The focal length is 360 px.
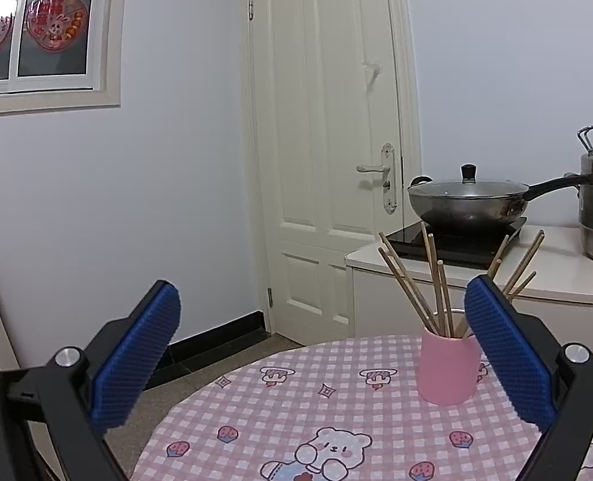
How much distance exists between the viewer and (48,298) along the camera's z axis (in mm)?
1279

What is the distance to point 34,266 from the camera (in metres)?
1.224

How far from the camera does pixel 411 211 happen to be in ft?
4.037

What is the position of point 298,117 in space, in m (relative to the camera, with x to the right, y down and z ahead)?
(0.006, -0.546, 1.533)

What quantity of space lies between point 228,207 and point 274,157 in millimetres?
359

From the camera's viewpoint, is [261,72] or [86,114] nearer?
[86,114]

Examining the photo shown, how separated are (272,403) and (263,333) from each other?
161.8 centimetres

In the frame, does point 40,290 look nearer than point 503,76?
No

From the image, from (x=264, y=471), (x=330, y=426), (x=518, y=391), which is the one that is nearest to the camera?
(x=518, y=391)

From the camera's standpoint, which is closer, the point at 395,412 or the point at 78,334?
the point at 395,412

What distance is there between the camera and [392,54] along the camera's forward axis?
3.669 feet

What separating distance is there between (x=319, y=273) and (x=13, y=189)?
1404 millimetres

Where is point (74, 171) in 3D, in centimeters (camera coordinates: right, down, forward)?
(-94.5, -25.0, 129.7)

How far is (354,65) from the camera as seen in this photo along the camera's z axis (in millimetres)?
1249

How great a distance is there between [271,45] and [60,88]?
1.036 metres

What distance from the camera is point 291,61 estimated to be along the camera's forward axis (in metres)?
1.485

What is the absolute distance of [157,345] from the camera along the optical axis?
0.344 ft

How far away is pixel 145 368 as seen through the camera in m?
0.097

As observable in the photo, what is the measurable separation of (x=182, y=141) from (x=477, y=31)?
4.399 feet

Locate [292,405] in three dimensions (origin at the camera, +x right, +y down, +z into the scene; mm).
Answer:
(-9, 226, 453)

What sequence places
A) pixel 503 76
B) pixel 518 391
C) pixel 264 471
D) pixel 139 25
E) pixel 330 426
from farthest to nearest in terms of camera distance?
pixel 139 25, pixel 503 76, pixel 330 426, pixel 264 471, pixel 518 391

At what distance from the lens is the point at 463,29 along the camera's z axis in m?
0.913

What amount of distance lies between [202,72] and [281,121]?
1.597ft
